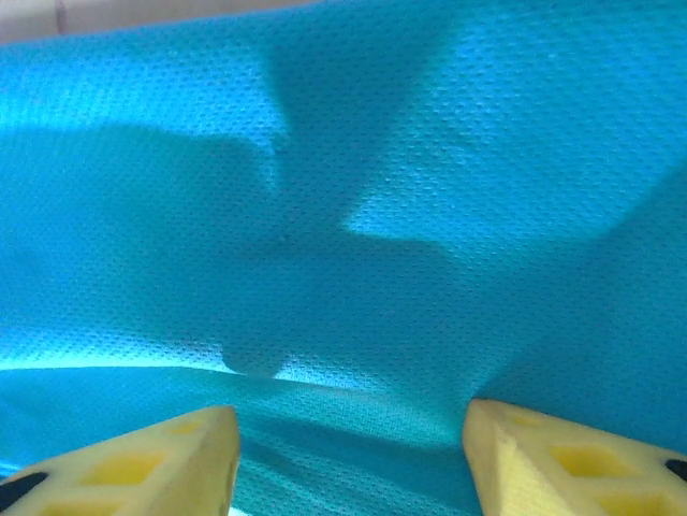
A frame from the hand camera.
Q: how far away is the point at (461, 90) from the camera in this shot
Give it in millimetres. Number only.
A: 67
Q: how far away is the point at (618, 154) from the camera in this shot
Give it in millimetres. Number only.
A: 67
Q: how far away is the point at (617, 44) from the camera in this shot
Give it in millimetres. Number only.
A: 62
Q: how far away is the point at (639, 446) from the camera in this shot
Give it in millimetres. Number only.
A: 68
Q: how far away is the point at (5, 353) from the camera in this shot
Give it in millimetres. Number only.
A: 104
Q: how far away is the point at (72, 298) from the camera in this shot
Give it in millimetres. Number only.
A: 97
